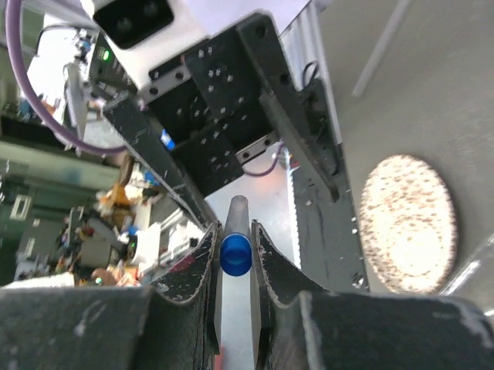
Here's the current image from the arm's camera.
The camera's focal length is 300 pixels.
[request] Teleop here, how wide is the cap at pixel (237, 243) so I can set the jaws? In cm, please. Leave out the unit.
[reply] 1.0
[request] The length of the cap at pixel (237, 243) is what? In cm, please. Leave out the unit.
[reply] 1.7
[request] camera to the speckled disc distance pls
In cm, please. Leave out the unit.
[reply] 35.8
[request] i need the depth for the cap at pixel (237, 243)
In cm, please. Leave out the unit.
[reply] 11.1
